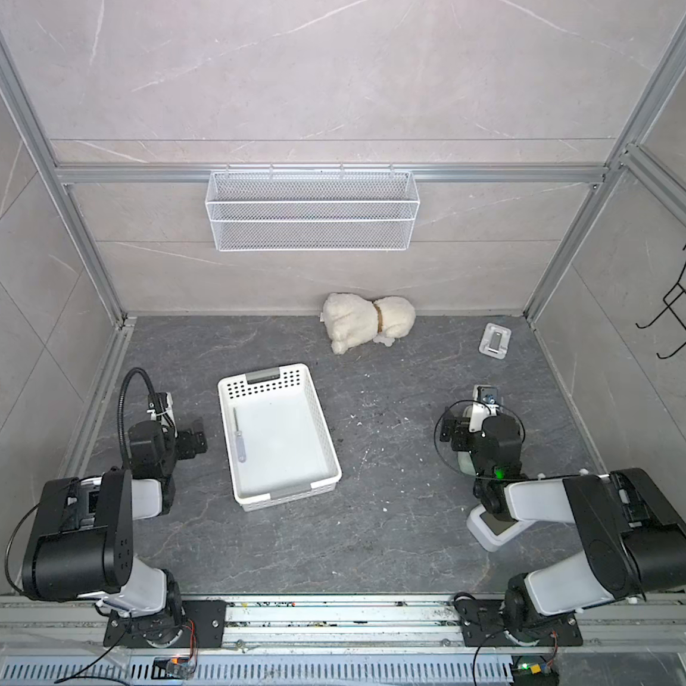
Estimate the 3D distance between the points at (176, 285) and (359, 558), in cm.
82.6
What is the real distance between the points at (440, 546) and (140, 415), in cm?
71.5
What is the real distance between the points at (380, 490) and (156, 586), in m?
0.469
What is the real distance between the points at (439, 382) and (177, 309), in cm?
75.8
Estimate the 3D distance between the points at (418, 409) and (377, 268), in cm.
39.1
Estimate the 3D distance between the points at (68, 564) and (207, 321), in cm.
83.6
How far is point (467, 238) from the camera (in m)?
1.088
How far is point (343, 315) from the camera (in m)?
1.100
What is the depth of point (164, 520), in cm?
86.8
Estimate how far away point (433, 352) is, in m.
1.152
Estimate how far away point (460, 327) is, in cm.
121.1
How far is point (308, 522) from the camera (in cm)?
86.7
